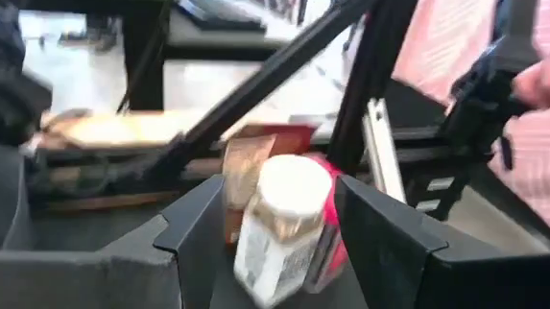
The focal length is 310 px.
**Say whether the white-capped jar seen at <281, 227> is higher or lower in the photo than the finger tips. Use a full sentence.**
The white-capped jar seen at <281, 227> is lower in the photo.

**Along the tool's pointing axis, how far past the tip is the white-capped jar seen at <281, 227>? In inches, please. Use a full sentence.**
To be level with the white-capped jar seen at <281, 227>, the gripper must still advance 2.6 in.

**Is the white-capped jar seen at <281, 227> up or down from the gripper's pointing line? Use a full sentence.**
To aim directly at the white-capped jar seen at <281, 227>, the end effector must shift, in its own frame, down.

